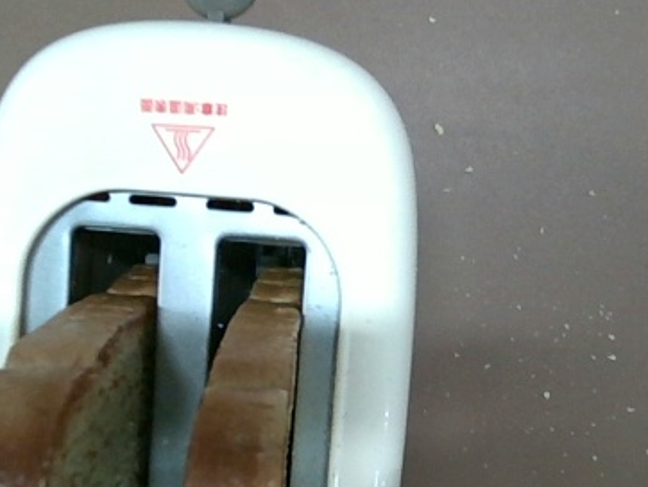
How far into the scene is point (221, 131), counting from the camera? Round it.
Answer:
Looks like 8 inches.
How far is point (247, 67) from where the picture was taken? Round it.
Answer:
About 8 inches from the camera.
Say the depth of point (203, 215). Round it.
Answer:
About 8 inches.
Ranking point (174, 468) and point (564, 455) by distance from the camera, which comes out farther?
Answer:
Point (564, 455) lies farther out.
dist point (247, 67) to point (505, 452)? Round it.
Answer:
I'd say 10 inches.
